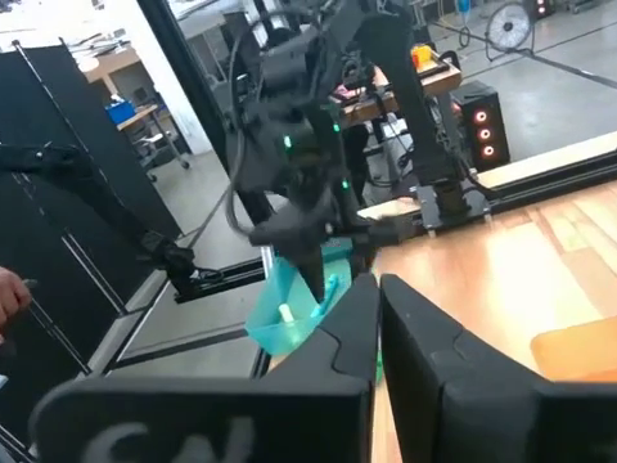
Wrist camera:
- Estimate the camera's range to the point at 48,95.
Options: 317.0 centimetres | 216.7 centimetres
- 317.0 centimetres
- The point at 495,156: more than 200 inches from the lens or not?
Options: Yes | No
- No
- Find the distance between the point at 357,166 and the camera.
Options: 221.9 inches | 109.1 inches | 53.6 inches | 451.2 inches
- 109.1 inches
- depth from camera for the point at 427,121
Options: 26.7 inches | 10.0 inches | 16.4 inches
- 26.7 inches
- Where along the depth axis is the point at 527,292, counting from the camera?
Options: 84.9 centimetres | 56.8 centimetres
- 56.8 centimetres
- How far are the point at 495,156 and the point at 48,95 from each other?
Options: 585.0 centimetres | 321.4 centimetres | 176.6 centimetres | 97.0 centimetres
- 321.4 centimetres
